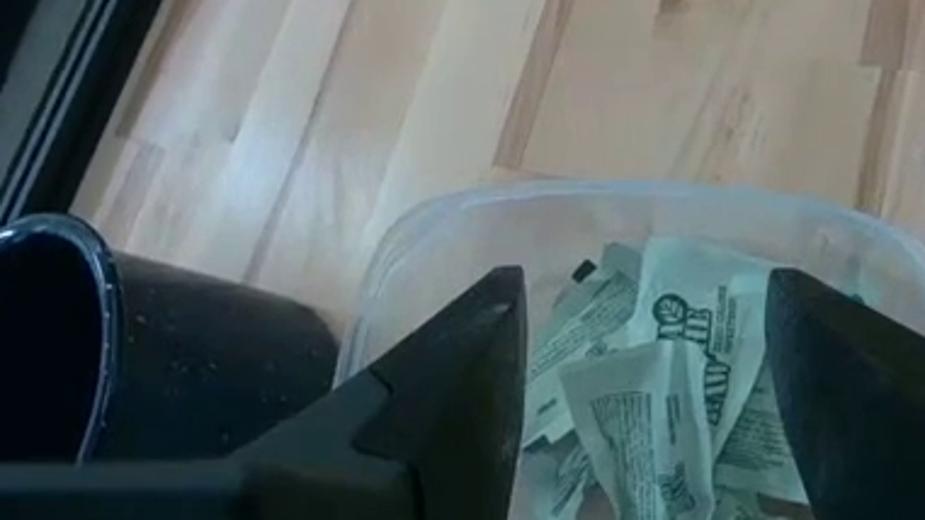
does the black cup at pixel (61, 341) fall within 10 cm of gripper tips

no

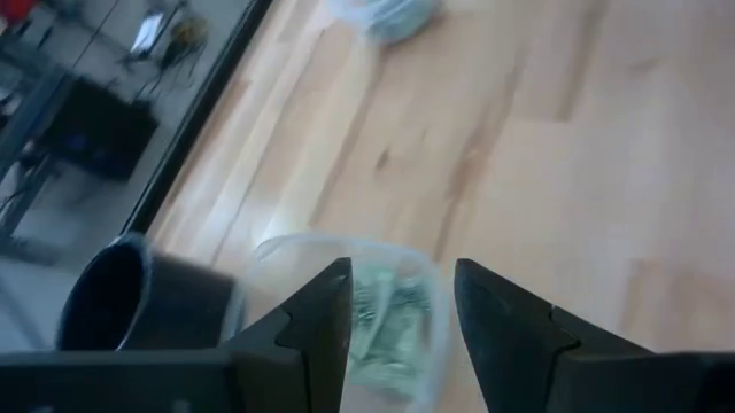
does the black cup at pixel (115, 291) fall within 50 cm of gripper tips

yes

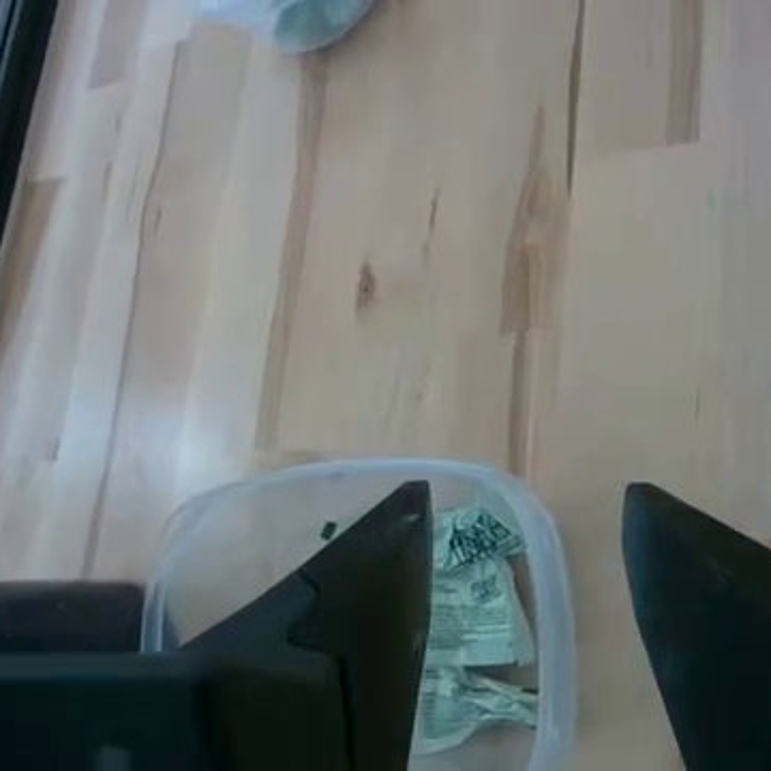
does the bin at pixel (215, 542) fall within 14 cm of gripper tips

no

